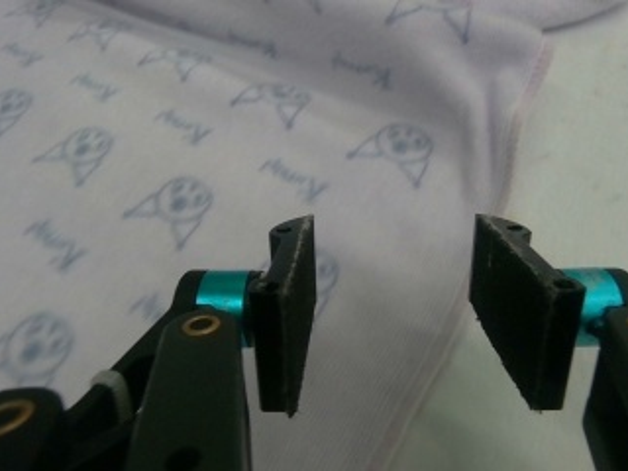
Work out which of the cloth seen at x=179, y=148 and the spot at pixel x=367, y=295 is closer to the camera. spot at pixel x=367, y=295
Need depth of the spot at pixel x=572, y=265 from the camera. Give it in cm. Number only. 12.2
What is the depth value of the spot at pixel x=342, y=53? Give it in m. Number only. 0.176
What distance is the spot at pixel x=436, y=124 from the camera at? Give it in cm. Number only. 15.9
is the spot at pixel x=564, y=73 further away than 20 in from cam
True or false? False.
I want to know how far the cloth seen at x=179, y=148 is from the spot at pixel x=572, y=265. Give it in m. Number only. 0.146
